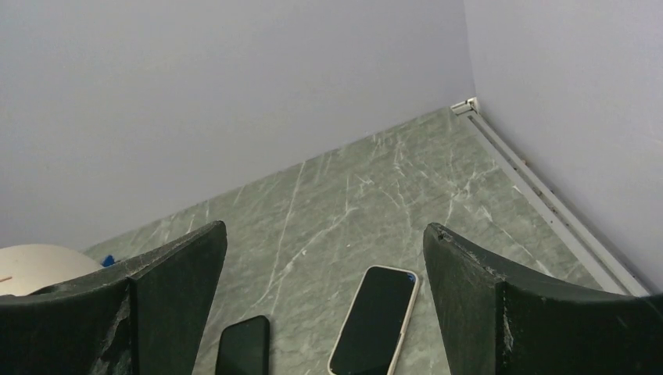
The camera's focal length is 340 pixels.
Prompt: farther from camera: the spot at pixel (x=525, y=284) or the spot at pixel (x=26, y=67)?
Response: The spot at pixel (x=26, y=67).

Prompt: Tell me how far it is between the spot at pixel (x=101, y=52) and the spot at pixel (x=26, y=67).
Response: Roughly 5.1 inches.

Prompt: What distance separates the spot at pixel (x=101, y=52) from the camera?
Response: It's roughly 22.6 inches from the lens.

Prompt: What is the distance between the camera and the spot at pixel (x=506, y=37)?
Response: The spot at pixel (x=506, y=37) sits about 19.4 inches away.

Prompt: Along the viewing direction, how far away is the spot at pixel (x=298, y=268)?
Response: It's about 21.1 inches away.

